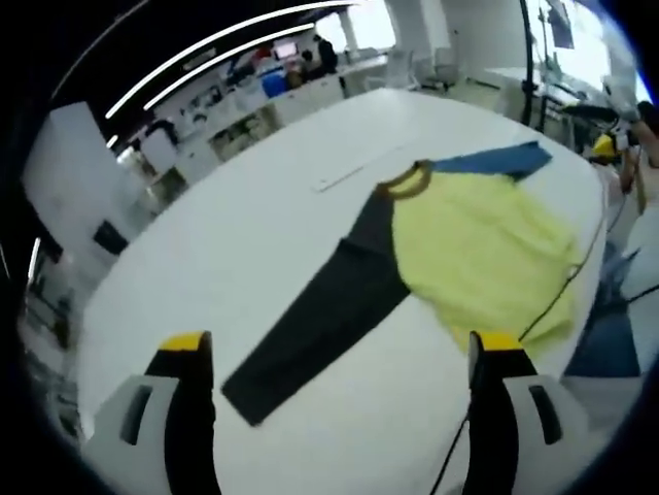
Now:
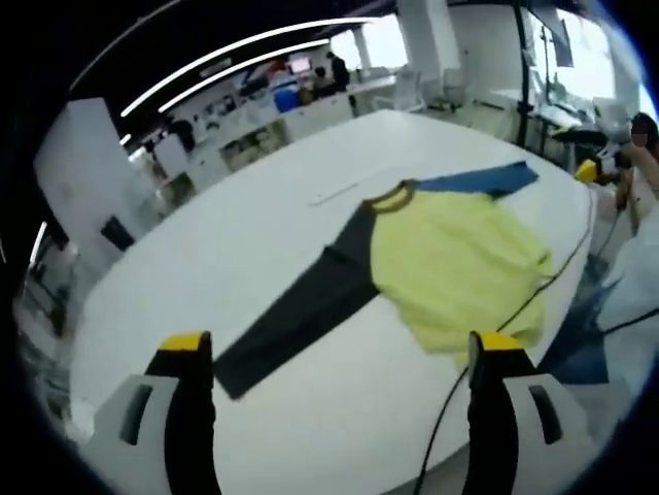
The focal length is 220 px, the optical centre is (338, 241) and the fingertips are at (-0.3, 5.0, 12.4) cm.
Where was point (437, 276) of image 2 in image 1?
[470, 269]
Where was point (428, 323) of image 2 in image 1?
[465, 322]
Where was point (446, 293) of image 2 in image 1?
[480, 287]
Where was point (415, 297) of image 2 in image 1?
[449, 293]
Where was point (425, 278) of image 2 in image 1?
[458, 272]
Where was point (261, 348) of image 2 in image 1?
[277, 364]
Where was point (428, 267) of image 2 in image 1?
[458, 258]
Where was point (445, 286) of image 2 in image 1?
[479, 279]
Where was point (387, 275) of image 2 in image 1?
[415, 270]
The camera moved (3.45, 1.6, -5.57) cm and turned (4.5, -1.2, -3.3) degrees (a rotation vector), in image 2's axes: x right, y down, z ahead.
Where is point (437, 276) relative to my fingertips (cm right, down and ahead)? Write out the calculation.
In image 1: (470, 269)
Lens distortion: too large to triangulate
Depth by eye ~ 31.8 cm
Right of the camera ~ 15.5 cm
Down from the camera ~ 5.5 cm
From the fingertips = (right, down, depth) - fingertips = (15.5, 5.5, 31.8) - (-0.3, 5.0, 12.4) = (15.8, 0.5, 19.4) cm
Would closing now pinch that exact spot? no
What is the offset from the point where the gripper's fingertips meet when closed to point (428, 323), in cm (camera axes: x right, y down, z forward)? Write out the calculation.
In image 1: (465, 322)
Lens distortion: too large to triangulate
Depth by eye ~ 27.1 cm
Right of the camera ~ 12.5 cm
Down from the camera ~ 11.3 cm
From the fingertips = (right, down, depth) - fingertips = (12.5, 11.3, 27.1) - (-0.3, 5.0, 12.4) = (12.8, 6.3, 14.7) cm
Would closing now pinch that exact spot? no
